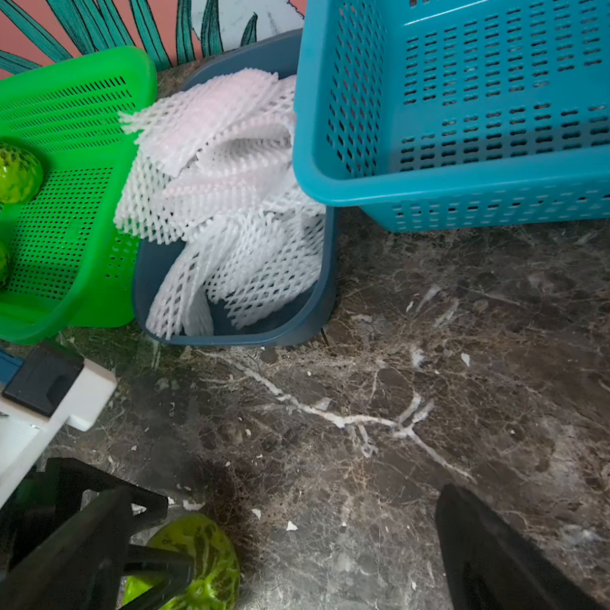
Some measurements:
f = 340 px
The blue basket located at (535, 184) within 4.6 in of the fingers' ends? no
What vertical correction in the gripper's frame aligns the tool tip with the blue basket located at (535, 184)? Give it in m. up: 0.069 m
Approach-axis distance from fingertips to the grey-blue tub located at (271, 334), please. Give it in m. 0.125 m
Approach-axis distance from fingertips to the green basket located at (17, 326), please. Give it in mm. 173 mm
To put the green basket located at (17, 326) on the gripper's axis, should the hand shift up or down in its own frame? down
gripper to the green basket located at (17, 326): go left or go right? left
